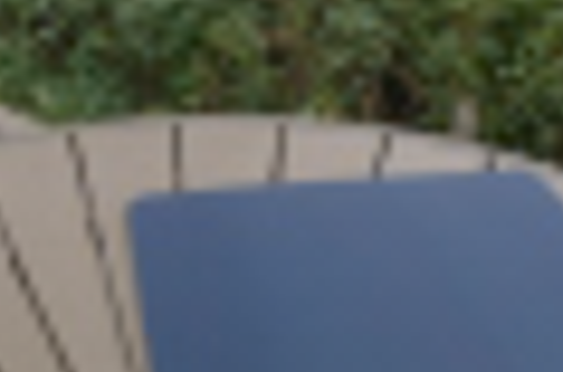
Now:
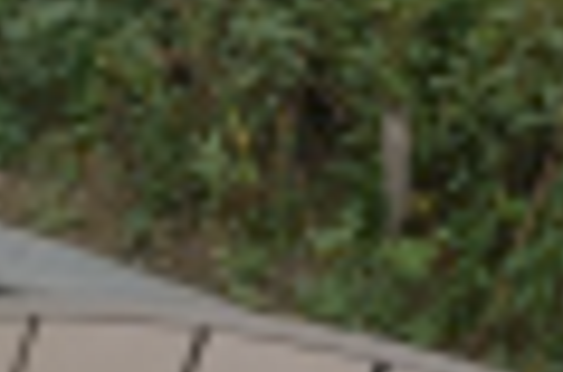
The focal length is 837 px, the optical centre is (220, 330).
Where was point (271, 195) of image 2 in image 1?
hidden
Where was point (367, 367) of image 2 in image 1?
[485, 164]
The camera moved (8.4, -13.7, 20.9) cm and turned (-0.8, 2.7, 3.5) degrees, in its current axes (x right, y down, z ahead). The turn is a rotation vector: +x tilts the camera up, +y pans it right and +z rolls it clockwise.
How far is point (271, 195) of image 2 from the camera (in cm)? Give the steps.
Match in image 1: hidden, so can't triangulate
Depth ≈ 153.7 cm
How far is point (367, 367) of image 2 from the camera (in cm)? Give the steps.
Match in image 1: (485, 164)
Lens distortion: too large to triangulate
Depth ≈ 31.2 cm
